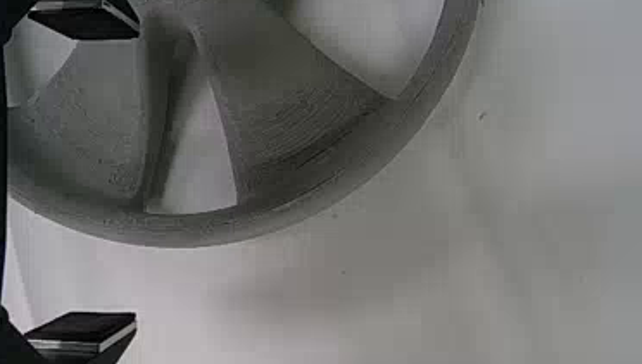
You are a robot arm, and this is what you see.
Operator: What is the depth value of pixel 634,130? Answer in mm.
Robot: approx. 188 mm
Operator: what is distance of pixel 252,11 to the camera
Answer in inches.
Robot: approx. 7.0 in
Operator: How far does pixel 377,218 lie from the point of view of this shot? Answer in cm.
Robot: approx. 19.7 cm
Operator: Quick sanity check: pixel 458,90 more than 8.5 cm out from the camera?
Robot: yes
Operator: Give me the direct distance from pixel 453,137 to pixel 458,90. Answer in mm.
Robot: approx. 26 mm
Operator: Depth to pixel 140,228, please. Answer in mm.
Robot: approx. 161 mm
